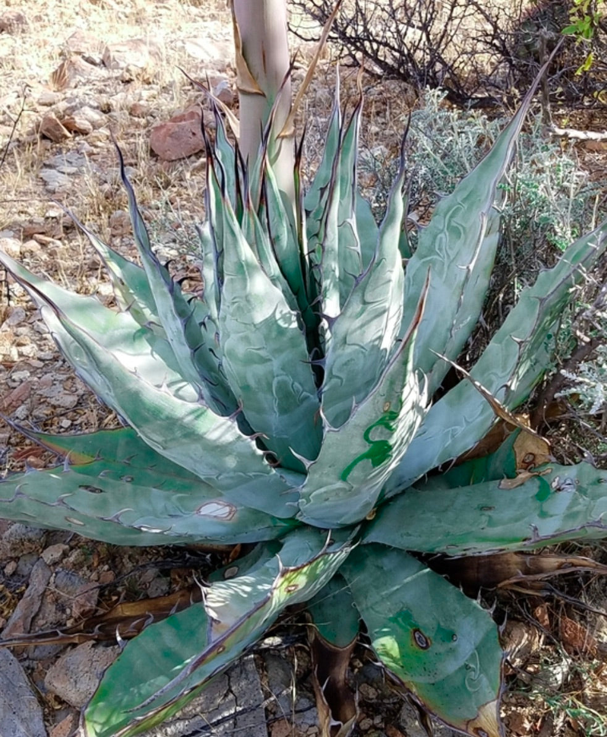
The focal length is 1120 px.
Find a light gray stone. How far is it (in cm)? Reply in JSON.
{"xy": [80, 672], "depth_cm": 123.2}
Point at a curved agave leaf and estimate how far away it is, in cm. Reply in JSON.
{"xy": [458, 257], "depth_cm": 119.7}
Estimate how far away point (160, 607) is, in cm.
121.6
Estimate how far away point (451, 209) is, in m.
1.218
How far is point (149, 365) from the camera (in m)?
1.202
